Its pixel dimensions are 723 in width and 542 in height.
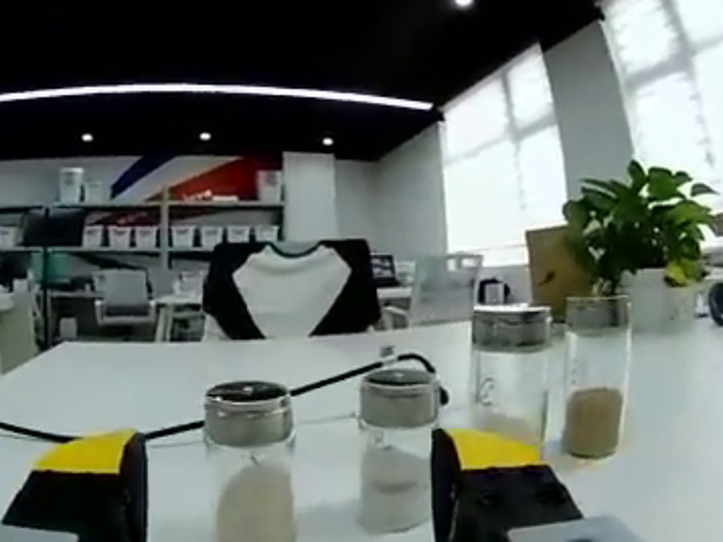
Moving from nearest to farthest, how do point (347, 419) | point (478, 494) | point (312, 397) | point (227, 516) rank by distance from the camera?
point (478, 494), point (227, 516), point (347, 419), point (312, 397)

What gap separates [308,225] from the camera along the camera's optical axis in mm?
5263

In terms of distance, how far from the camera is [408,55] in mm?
3678

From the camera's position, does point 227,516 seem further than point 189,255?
No

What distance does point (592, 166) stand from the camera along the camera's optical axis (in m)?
2.594

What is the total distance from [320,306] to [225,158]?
4.598 meters

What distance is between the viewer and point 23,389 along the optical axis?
40.2 centimetres

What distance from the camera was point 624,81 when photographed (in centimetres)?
224.3

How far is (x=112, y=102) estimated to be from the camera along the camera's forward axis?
12.659 feet

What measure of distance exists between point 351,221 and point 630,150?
379.6cm

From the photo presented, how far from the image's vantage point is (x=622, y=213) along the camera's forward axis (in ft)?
2.626

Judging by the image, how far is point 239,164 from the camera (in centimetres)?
517.3

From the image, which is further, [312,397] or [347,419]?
[312,397]

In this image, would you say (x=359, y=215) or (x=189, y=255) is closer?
(x=189, y=255)

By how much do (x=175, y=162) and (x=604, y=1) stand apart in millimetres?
5017

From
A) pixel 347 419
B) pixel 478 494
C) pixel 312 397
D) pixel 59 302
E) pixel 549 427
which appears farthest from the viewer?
pixel 59 302

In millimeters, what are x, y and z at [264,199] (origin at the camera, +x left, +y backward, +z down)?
(1174, -5022, -876)

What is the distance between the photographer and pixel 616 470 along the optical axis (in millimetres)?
246

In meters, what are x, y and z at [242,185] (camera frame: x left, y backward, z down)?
(1.496, -5.135, -1.088)

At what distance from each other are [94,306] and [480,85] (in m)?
4.763

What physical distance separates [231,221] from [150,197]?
3.613 feet

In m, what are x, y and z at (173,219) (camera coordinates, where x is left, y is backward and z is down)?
(2.261, -4.743, -0.617)

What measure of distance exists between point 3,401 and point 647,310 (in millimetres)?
1101
